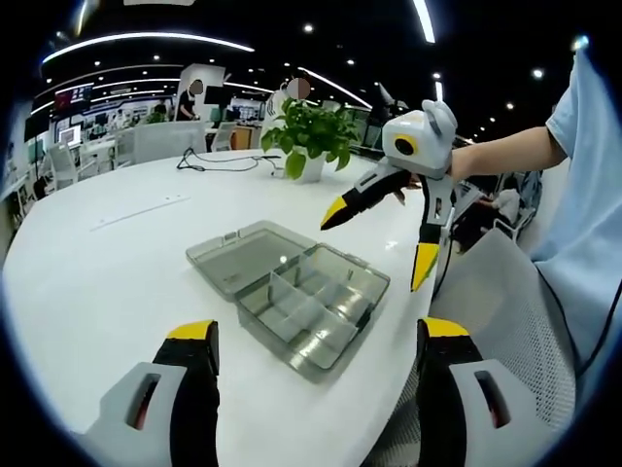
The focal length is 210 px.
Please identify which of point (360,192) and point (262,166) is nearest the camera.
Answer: point (360,192)
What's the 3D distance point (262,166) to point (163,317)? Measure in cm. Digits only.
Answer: 79.1
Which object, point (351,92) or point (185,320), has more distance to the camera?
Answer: point (351,92)
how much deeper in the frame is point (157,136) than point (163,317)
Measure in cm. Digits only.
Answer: 58.9
